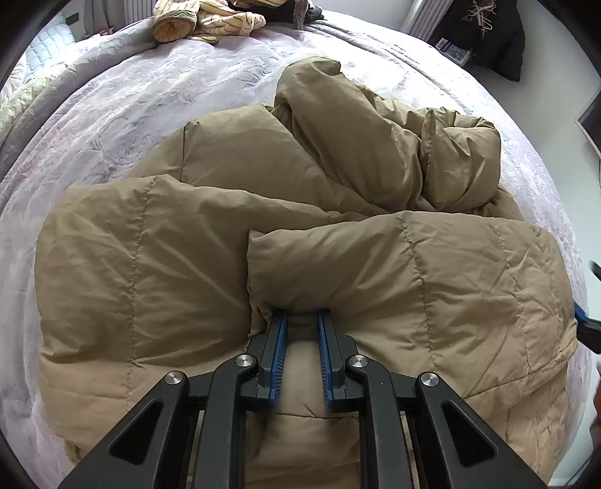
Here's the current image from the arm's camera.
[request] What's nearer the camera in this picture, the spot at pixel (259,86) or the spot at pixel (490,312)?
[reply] the spot at pixel (490,312)
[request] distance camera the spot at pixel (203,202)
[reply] 97 millimeters
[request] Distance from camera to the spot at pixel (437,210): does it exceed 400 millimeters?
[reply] no
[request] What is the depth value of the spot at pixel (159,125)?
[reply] 173 millimeters
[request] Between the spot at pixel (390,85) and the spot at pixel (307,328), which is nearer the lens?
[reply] the spot at pixel (307,328)
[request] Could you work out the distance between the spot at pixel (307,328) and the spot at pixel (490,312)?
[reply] 101 millimeters
